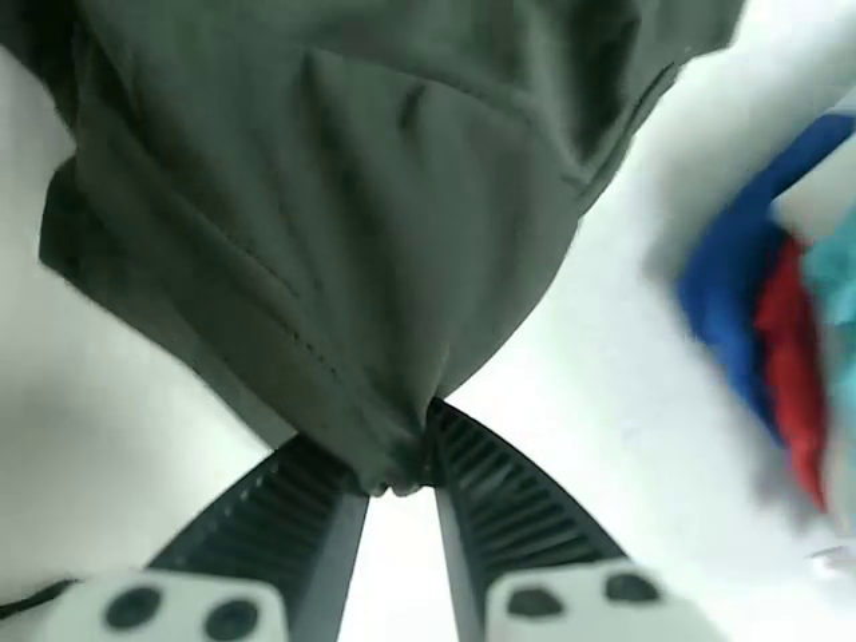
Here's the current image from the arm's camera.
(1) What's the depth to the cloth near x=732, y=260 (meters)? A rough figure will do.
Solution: 0.19 meters.
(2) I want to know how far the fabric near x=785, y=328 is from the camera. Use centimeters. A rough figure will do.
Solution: 17 centimeters.
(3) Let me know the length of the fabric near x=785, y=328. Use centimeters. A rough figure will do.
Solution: 7 centimeters.
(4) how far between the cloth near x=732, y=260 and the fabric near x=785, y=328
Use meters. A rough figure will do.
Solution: 0.03 meters.
